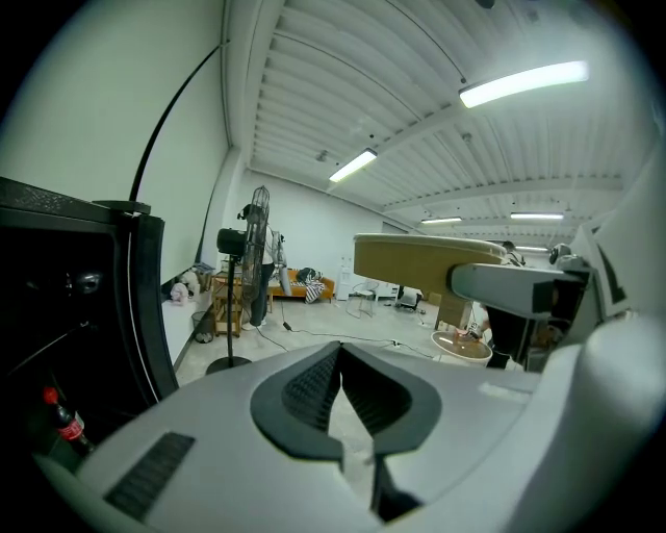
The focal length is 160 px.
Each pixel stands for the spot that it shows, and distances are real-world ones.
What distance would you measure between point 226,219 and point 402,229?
4691 mm

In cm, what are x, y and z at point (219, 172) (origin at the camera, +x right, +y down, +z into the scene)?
(-178.7, -143.3, 185.9)

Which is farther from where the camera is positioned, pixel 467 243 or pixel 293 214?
pixel 293 214

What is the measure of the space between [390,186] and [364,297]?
287.4cm

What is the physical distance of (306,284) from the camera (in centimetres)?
329.7

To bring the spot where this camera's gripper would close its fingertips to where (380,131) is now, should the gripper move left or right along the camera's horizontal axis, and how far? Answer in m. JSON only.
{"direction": "right", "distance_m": 0.597}

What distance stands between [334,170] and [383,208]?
1.90m

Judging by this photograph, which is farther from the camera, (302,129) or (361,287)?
(361,287)

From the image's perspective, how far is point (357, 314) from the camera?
3.02 m

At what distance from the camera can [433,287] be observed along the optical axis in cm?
11.2

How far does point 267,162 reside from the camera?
9.395 ft

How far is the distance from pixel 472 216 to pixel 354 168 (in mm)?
3528

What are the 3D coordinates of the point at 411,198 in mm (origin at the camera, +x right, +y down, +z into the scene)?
(1826, -1656, 3454)

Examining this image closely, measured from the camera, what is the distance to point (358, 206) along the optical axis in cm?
407.2

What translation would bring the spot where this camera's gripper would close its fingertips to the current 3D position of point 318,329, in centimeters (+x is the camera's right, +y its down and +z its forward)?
(-26.0, 85.8, 205.3)

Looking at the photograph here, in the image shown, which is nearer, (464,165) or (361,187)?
(464,165)

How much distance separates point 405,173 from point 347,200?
65.93 inches

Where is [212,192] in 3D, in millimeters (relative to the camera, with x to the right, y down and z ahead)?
(-1838, -1104, 1860)

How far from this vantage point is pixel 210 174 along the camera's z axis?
1.57 m

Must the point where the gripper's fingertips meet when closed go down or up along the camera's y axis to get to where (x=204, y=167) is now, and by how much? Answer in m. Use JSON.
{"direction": "up", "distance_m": 1.187}

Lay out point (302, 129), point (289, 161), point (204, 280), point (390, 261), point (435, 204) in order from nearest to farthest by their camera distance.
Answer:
point (390, 261) → point (204, 280) → point (302, 129) → point (289, 161) → point (435, 204)

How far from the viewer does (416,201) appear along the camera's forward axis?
133.33 inches

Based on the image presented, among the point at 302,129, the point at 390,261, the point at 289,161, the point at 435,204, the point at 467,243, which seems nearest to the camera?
the point at 467,243

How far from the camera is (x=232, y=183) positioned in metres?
2.09

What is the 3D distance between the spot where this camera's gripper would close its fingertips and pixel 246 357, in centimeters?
163.8

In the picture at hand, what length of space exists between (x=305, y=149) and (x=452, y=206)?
3.52m

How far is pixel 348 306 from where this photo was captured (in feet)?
11.50
